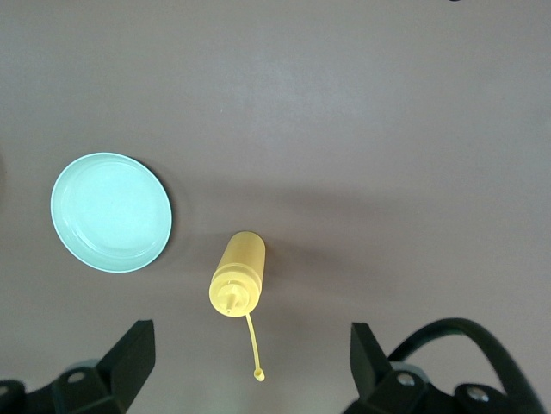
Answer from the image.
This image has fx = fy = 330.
Give the straight-line distance between the bottle @ <238, 274> and the tool tip. (Unit: millimetres)
254 mm.
